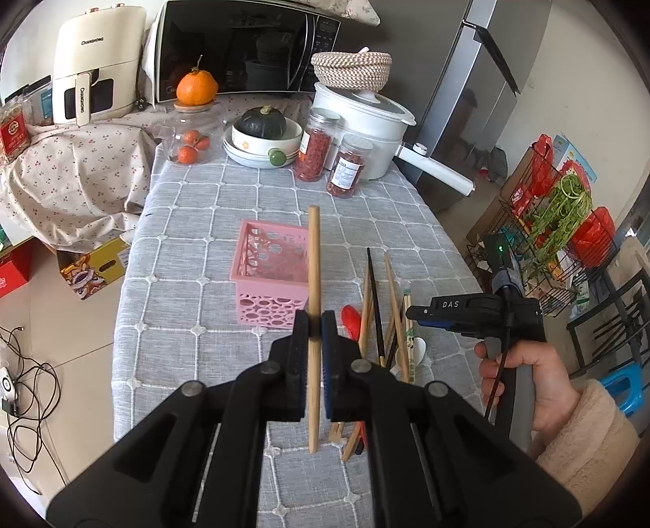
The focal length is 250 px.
Question: How far into the scene is the point at (122, 143), counting from the camera in millimeters? No need to be exact. Format: JSON
Answer: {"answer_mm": 377}

Question: From this vantage point, how far off is the point at (467, 171) in millimeters? No need to be exact. Format: JSON
Answer: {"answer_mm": 986}

Question: The point at (497, 183) farther than the point at (240, 306) by in millimeters? No need to be exact. Format: JSON
Answer: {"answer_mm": 1835}

Question: From where this photo was taken, how far away is the point at (423, 332) in millimeters? No need to be exact. Format: JSON
Answer: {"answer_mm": 321}

Question: Checking: how far is the point at (178, 364) from my camera right now in millimeters? No need to be exact. Format: JSON
Answer: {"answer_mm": 221}

